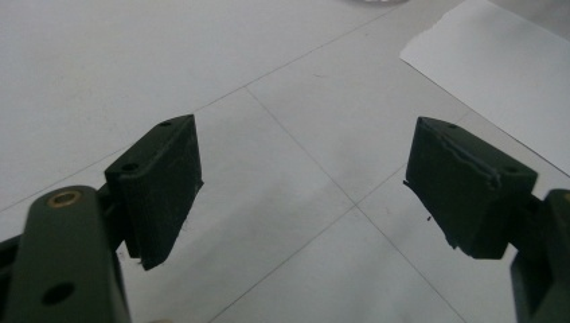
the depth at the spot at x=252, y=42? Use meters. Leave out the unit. 0.188
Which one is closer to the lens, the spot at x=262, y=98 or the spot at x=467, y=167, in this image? spot at x=467, y=167
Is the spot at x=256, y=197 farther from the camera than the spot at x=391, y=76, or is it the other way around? spot at x=391, y=76
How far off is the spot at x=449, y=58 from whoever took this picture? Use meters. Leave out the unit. 0.188
